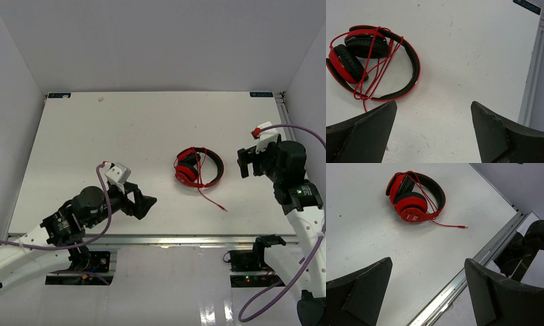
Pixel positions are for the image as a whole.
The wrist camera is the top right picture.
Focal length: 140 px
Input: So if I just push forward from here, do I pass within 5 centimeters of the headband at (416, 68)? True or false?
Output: false
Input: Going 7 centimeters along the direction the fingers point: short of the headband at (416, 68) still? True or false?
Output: true
